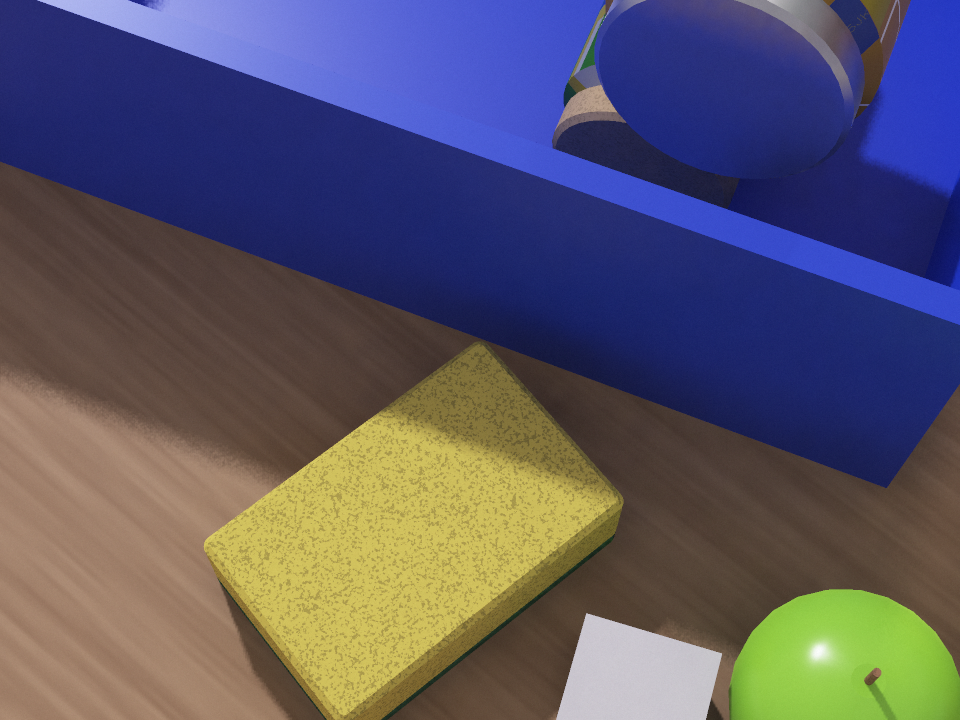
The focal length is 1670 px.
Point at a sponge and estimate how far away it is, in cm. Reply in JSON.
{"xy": [415, 538], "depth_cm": 50.4}
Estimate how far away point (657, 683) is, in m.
0.482
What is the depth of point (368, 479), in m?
0.511
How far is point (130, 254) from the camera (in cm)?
58.2
